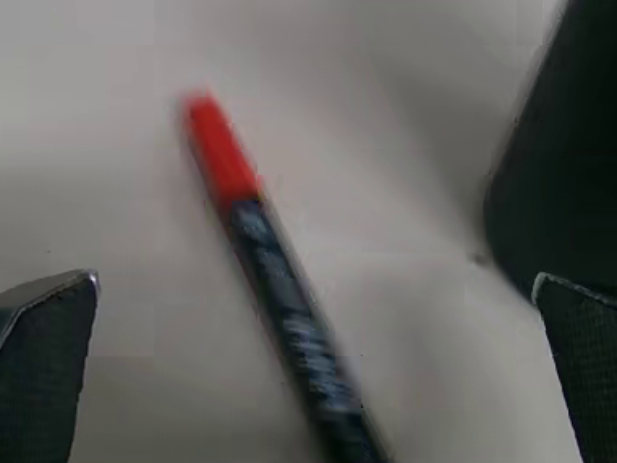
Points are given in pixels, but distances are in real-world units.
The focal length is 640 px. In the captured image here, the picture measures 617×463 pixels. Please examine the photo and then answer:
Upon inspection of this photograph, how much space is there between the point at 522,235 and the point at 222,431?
70mm

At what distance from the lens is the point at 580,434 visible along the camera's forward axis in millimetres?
92

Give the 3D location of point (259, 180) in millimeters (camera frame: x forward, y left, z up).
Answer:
(142, 11, 11)

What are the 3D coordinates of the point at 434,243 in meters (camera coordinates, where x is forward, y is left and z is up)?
(0.140, -0.027, -0.003)

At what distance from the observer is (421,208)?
5.72 inches

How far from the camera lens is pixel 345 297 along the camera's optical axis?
129 millimetres

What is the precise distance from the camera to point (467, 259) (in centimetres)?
13.8

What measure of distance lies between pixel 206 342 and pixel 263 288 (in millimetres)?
15

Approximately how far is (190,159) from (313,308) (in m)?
0.05

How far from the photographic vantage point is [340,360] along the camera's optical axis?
118mm

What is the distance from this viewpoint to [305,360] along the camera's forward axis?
4.52 inches

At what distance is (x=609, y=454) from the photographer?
84 mm

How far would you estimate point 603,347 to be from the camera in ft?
0.28

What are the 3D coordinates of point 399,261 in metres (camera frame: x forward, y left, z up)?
(0.136, -0.019, -0.006)

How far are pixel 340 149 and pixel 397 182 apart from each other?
0.01 meters

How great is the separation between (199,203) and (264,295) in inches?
1.09

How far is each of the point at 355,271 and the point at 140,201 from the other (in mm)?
48

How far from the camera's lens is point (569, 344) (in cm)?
9.4
